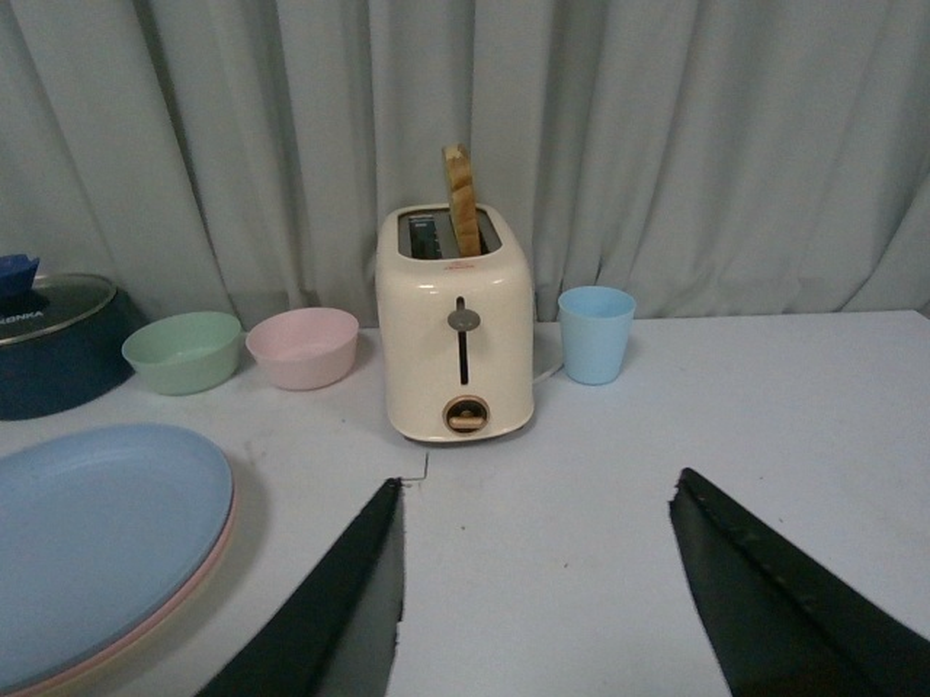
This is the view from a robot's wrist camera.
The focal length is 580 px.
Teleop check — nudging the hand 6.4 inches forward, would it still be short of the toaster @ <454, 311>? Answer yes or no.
Yes.
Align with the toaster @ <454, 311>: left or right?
Left.
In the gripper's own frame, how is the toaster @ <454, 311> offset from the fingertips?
0.7 inches to the left; 4.7 inches down; 12.5 inches forward.
